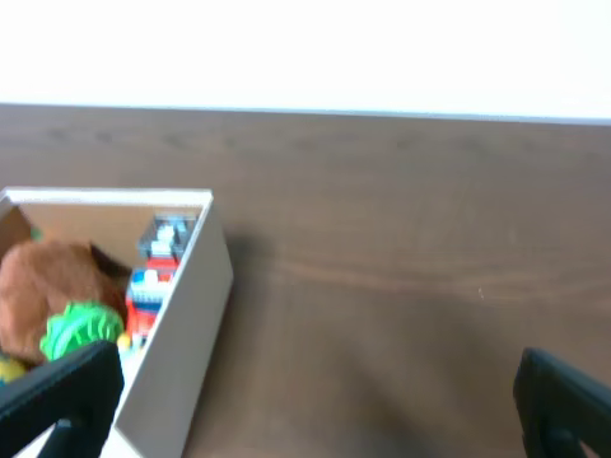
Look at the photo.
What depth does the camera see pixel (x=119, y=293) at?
0.330 m
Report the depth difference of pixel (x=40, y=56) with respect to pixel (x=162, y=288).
0.368 m
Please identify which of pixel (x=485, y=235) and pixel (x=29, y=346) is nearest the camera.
Pixel (x=29, y=346)
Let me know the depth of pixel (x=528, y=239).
0.409 m
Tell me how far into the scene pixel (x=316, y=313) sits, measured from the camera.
0.359 m
